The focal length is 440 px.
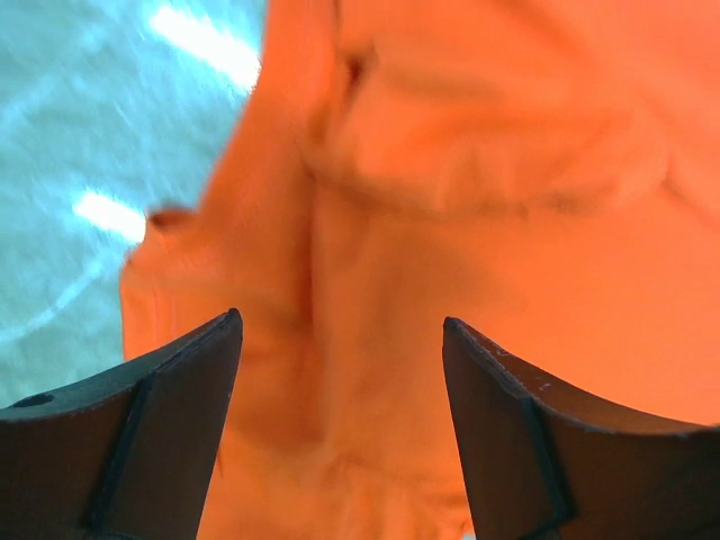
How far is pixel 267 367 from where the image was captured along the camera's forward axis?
8.64 inches

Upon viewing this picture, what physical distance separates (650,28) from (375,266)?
0.18 m

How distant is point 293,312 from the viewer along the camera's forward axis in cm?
21.5

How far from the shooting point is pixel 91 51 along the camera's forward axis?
0.570 feet

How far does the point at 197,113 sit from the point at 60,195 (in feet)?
0.22

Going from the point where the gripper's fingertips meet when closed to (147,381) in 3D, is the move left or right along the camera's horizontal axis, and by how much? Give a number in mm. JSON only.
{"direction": "left", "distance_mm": 36}

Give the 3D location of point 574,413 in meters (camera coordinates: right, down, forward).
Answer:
(0.036, 0.023, 0.072)

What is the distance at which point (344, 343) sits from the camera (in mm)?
225

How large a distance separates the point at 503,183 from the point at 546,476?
16.0 cm

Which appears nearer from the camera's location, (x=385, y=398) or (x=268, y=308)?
(x=268, y=308)

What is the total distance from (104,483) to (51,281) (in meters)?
0.16

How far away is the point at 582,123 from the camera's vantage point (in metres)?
0.21

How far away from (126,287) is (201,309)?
34 mm

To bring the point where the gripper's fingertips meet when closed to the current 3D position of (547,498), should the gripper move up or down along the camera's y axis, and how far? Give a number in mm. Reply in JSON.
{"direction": "down", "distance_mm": 17}

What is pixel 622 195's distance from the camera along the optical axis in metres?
0.23

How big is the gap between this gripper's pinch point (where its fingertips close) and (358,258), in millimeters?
68

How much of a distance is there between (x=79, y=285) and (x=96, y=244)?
21 millimetres

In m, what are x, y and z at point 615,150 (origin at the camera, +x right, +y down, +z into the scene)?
(0.128, -0.061, 0.216)

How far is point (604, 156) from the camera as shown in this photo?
21.5cm

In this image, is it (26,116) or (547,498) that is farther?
(26,116)

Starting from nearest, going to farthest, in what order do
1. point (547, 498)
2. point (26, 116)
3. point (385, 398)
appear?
1. point (547, 498)
2. point (26, 116)
3. point (385, 398)

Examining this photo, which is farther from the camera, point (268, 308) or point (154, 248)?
point (268, 308)

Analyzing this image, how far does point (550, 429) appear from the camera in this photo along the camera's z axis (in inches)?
2.60

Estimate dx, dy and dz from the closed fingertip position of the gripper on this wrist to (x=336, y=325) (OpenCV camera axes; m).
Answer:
(-0.005, 0.008, 0.069)

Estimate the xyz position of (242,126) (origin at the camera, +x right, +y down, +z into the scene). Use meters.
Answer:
(-0.050, -0.063, 0.187)

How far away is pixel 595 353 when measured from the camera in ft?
0.88

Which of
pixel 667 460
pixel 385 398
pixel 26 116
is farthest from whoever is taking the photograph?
pixel 385 398
